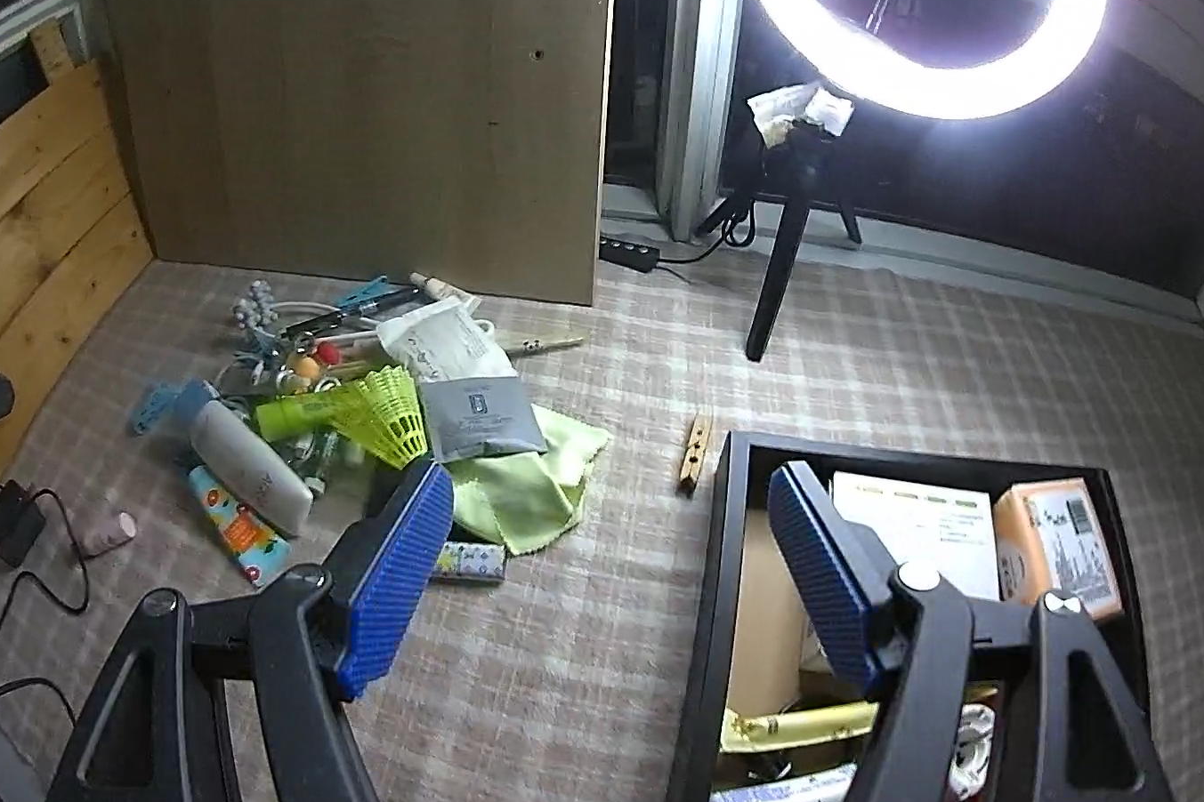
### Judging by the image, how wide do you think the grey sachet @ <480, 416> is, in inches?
2.8 inches wide.

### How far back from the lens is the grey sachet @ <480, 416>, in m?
Somewhere near 0.349 metres.

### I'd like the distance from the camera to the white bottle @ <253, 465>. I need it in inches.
Maybe 11.8 inches.

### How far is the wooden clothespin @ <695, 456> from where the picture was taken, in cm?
It's 35.0 centimetres away.

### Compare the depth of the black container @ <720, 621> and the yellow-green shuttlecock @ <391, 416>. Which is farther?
It would be the yellow-green shuttlecock.

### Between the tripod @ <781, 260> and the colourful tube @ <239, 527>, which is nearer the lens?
The colourful tube is closest.

